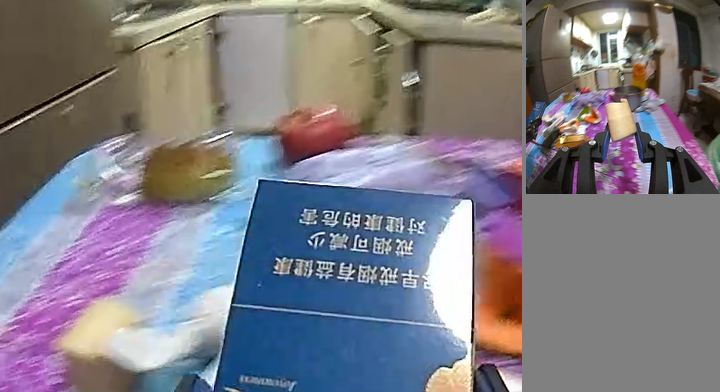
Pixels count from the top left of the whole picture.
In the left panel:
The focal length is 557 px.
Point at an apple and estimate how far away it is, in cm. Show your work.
Location: (309, 132)
Opposite edges: (278, 141), (350, 118)
Size in the image = sqrt((350 - 278)**2 + (141 - 118)**2) = 76 px
True size ~ 7.3 cm
Distance = focal length * true size / size in the image = 557 * 7.3 / 76 = 53.5 cm
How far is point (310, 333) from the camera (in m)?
0.117
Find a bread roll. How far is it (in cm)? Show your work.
Location: (187, 173)
Opposite edges: (141, 174), (234, 170)
Size in the image = sqrt((234 - 141)**2 + (174 - 170)**2) = 93 px
True size ~ 8.9 cm
Distance = focal length * true size / size in the image = 557 * 8.9 / 93 = 53.3 cm
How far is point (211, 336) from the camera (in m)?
0.283
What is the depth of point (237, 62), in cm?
283.3
